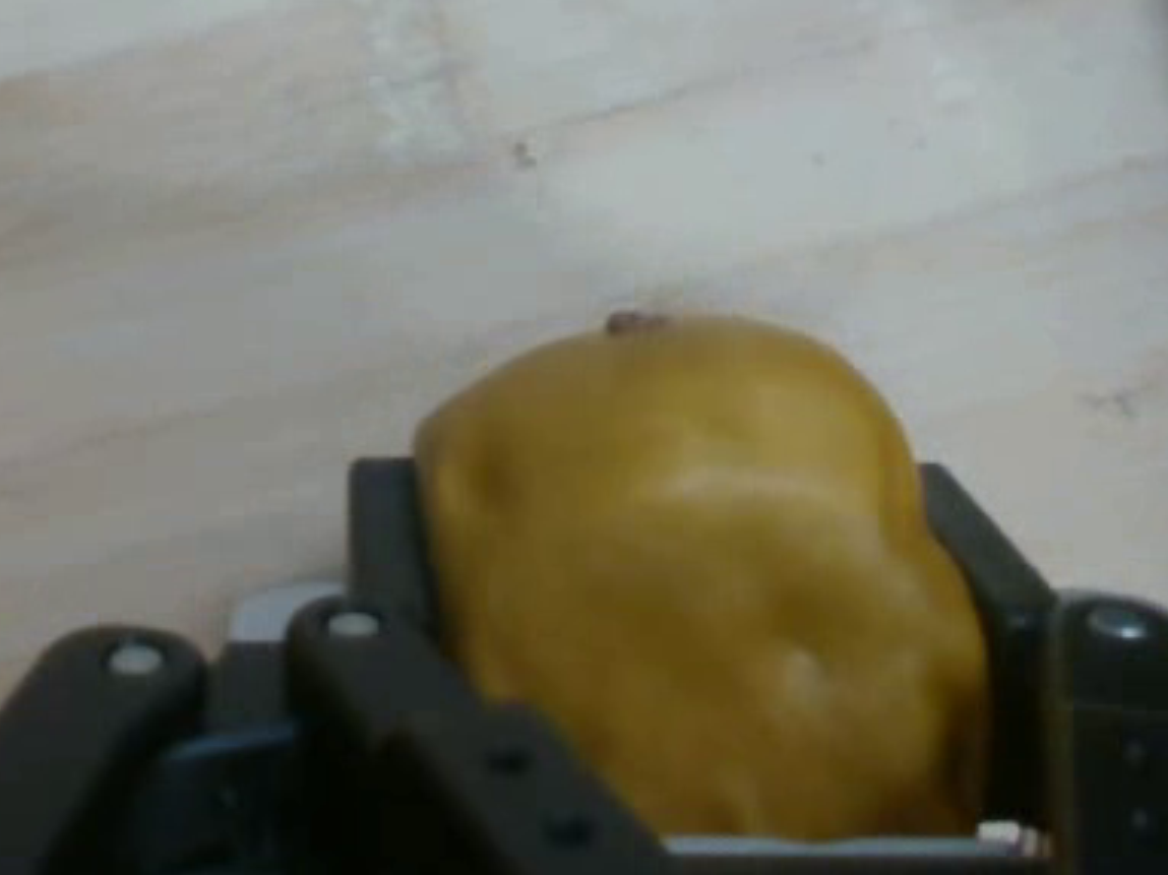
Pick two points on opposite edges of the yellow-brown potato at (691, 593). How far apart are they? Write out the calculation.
True size ≈ 4.2 cm
Edges: (446, 632), (946, 553)
Apparent size = sqrt((946 - 446)^2 + (632 - 553)^2) = 506 px
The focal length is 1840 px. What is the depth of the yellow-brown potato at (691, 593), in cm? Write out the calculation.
Distance from the camera = focal length * true size / apparent size = 1840 * 4.2 / 506 = 15.3 cm
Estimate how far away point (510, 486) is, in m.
0.16
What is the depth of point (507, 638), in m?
0.15
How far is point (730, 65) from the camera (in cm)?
24.2
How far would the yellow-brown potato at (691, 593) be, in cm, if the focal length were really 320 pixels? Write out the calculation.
Distance from the camera = focal length * true size / apparent size = 320 * 4.2 / 506 = 2.7 cm
